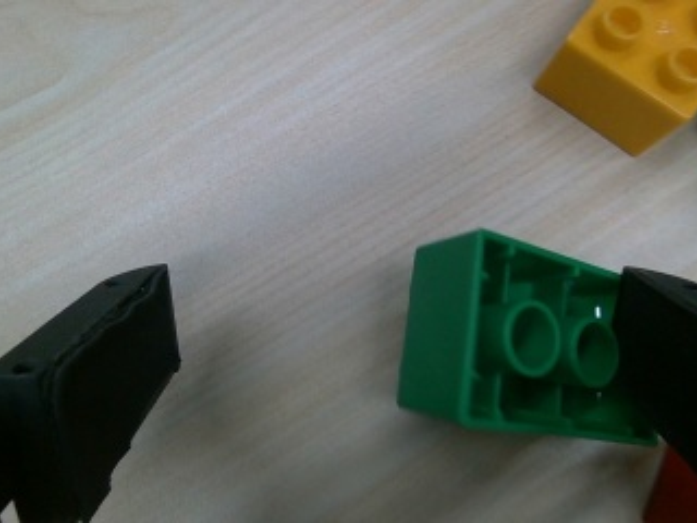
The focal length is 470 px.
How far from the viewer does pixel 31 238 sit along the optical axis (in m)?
0.11

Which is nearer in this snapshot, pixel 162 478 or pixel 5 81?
pixel 162 478

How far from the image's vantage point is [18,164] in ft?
0.38

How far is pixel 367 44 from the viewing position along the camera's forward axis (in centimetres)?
12.4

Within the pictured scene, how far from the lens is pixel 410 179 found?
0.380 ft

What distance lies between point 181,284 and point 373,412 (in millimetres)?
53

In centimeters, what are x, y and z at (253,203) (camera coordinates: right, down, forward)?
(-2.3, -1.4, 11.4)

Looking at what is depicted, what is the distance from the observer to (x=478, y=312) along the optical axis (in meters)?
0.08

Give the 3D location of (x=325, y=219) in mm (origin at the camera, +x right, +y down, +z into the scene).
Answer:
(-5, -10, 114)

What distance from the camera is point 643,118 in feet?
0.35

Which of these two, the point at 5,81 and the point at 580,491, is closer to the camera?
the point at 580,491

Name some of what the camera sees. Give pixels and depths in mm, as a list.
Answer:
- yellow brick (650, 66): 101 mm
- green brick (512, 338): 78 mm

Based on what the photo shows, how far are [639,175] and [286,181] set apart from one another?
0.09 meters

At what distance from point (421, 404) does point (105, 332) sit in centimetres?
5.1

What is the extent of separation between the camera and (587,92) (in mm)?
111

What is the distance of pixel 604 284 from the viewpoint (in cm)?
8.6

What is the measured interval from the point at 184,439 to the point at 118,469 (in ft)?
0.05
